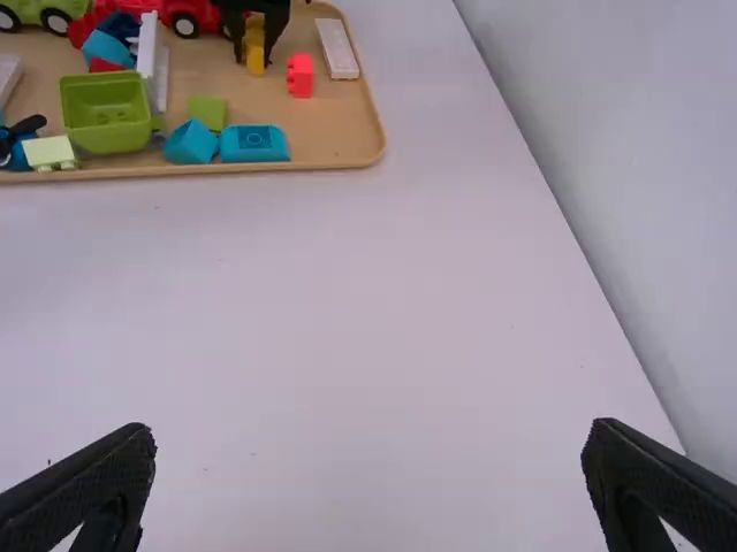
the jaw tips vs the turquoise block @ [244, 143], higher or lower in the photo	lower
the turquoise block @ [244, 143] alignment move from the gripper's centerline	left 4.6 in, up 0.3 in
